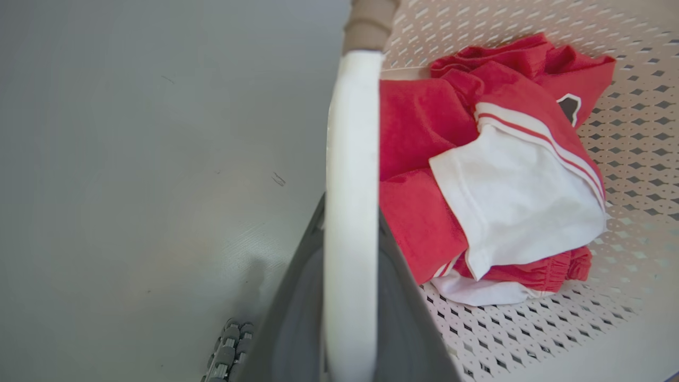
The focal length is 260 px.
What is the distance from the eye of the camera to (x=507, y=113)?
15.8cm

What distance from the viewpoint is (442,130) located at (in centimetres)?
16.8

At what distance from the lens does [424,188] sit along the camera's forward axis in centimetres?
16.2

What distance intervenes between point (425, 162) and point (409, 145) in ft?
0.050

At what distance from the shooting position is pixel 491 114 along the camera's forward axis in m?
0.158

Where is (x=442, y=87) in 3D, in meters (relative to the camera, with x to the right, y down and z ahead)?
(0.068, -0.062, 0.168)

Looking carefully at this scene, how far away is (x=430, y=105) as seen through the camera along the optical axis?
0.169 meters

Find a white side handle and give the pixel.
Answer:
(352, 106)

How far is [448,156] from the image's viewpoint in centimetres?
15.5

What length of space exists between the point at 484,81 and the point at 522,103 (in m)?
0.029

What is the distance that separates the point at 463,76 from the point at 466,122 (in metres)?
0.038

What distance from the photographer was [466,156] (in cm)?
15.3

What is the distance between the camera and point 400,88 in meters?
0.175

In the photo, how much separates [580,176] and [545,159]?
0.035 metres

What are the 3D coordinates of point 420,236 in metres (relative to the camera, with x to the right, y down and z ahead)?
(0.050, 0.034, 0.159)
